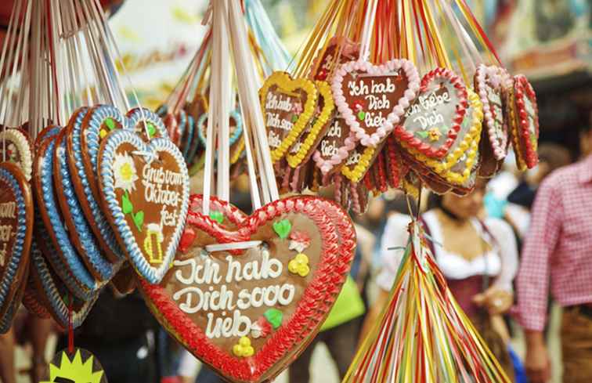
approx. length of the white blouse = 0.39 metres
the gingerbread heart at pixel x=57, y=227 tip-to-tip length = 0.20 metres
the gingerbread heart at pixel x=57, y=227 → the white blouse at pixel x=449, y=259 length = 2.07 metres
